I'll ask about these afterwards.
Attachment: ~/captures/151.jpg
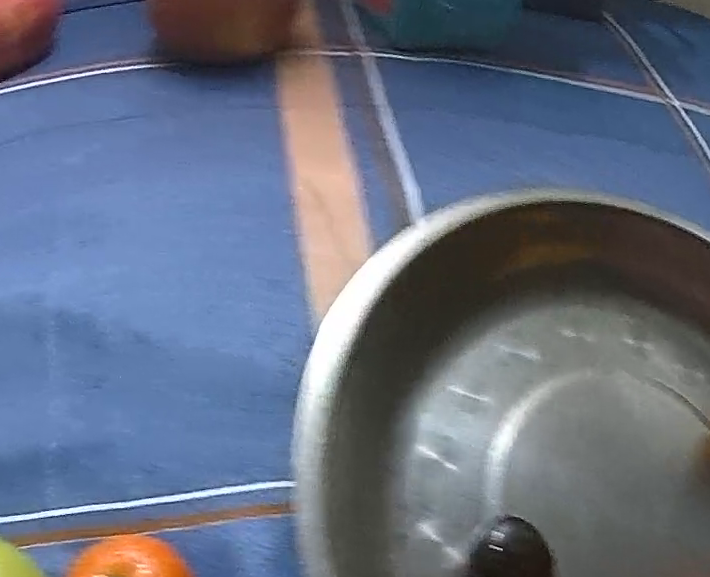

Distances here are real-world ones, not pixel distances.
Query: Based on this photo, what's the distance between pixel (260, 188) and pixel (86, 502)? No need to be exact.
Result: About 130 mm, straight-line.
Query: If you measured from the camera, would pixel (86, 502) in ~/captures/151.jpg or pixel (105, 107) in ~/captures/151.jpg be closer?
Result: I'd say pixel (86, 502) in ~/captures/151.jpg.
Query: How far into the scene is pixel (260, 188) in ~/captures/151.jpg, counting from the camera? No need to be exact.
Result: Close to 234 mm.
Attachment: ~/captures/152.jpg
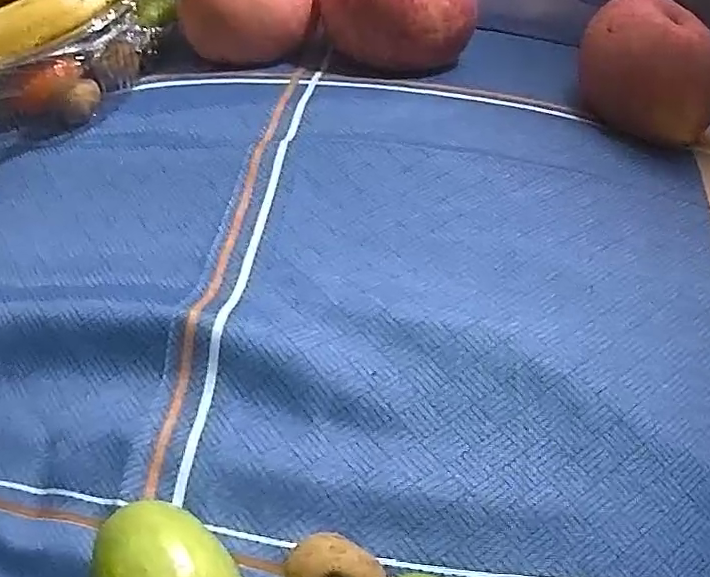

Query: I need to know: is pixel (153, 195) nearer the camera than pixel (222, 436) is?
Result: No
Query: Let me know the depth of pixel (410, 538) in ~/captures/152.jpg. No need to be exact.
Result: About 161 mm from the camera.
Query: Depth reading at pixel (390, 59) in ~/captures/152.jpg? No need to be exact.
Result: The camera is 290 mm from pixel (390, 59) in ~/captures/152.jpg.
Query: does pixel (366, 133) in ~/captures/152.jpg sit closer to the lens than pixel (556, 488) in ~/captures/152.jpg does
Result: No
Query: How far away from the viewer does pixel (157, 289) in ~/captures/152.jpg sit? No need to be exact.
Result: It's about 212 mm away.
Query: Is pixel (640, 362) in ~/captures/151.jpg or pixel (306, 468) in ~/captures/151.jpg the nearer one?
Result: Looks like pixel (306, 468) in ~/captures/151.jpg.
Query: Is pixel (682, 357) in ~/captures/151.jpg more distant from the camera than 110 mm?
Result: Yes
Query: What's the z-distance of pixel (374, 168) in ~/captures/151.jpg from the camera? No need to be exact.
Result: It's 247 mm away.
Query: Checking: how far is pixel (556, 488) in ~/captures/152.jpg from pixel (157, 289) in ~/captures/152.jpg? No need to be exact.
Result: Looks like 150 mm.
